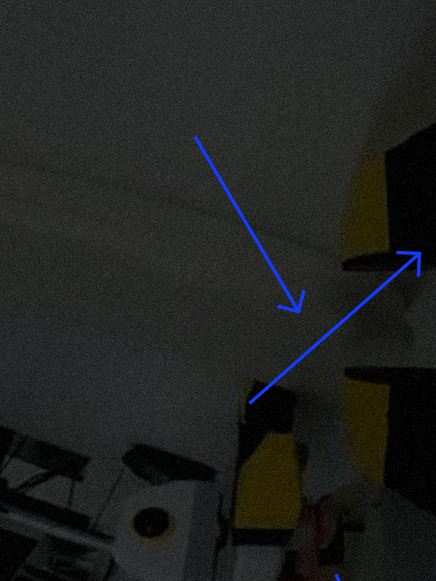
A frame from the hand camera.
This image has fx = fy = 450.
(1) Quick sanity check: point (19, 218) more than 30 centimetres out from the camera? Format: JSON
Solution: {"value": false}
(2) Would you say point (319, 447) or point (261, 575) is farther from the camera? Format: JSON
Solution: {"value": "point (319, 447)"}
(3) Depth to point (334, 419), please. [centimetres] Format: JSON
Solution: {"value_cm": 26.9}
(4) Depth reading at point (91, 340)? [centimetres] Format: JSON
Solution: {"value_cm": 26.6}
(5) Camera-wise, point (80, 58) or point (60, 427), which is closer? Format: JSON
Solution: {"value": "point (80, 58)"}
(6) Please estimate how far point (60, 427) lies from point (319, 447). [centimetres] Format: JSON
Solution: {"value_cm": 31.3}
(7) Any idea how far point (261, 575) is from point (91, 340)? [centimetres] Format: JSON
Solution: {"value_cm": 16.7}
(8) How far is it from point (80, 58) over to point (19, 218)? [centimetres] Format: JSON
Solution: {"value_cm": 5.9}
